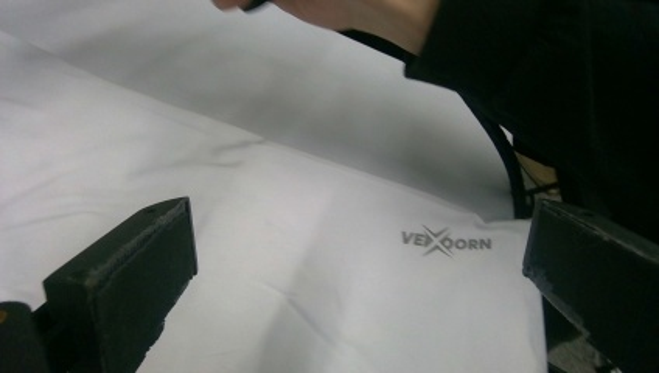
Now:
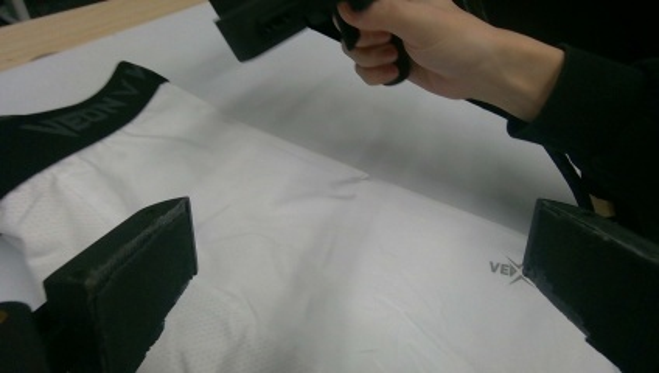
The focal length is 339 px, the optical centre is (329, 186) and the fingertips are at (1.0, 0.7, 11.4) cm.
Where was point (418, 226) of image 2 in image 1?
[319, 195]
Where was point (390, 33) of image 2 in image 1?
out of view
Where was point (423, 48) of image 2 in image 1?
out of view
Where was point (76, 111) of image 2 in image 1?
out of view
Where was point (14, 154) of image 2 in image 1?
out of view
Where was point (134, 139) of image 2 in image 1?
out of view
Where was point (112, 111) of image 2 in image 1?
out of view
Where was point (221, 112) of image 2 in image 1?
[63, 60]
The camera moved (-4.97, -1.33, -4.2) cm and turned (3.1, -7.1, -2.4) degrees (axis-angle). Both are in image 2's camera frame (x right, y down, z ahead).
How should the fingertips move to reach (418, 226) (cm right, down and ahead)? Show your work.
In image 1: (319, 195)
Lens distortion: small
With the camera's turn undone = (319, 195) rotated by (-3.1, 7.1, 2.4) degrees = (360, 214)
Parallax in x = 360 − 418 = -58 px
Pixels from centre = 360 − 329 = 31 px
Depth = (focal length × move right − pixels from centre × move ahead) ÷ parallax = (339 × (-4.97) − 31 × (-4.2)) ÷ (-58) = (-1684.83 − (-130.2)) ÷ (-58) = -1554.63 ÷ (-58) = 26.8 cm
Right of the camera = (x − centre x) × depth ÷ focal length = (418 − 329) × 26.8 ÷ 339 = 7.0 cm
Down from the camera = (y − centre y) × depth ÷ focal length = (226 − 186) × 26.8 ÷ 339 = 3.2 cm
Offset = (right, down, depth) − fingertips = (7.0, 3.2, 26.8) − (1.0, 0.7, 11.4) = (6.0, 2.5, 15.4) cm
Between the fingers? no
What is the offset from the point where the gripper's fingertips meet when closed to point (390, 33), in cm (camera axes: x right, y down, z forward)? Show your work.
In image 1: out of view, so can't triangulate
Depth by eye ≈ 22.9 cm
Right of the camera = (x − centre x) × depth ÷ focal length = (390 − 329) × 22.9 ÷ 339 = 4.1 cm
Down from the camera = (y − centre y) × depth ÷ focal length = (33 − 186) × 22.9 ÷ 339 = -10.3 cm
Offset = (right, down, depth) − fingertips = (4.1, -10.3, 22.9) − (1.0, 0.7, 11.4) = (3.1, -11.0, 11.5) cm
Between the fingers? no
